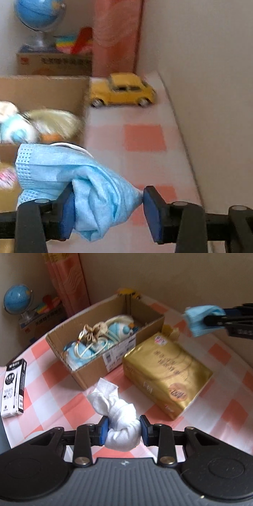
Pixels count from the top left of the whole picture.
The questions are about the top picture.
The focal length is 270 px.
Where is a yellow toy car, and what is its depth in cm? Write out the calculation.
Pixel: (121, 94)
Edge pixels: (121, 72), (122, 105)
Size in pixels = sqrt((122 - 121)^2 + (105 - 72)^2) = 33 px
Actual size: about 5.3 cm
Depth = focal length * actual size / size in pixels = 270 * 5.3 / 33 = 43.4 cm
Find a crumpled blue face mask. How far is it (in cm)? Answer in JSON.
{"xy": [77, 180], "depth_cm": 13.3}
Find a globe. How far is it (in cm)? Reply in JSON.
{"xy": [40, 7], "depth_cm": 94.9}
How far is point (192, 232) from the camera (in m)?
0.08
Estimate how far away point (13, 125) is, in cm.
30.6
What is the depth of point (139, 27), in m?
0.82
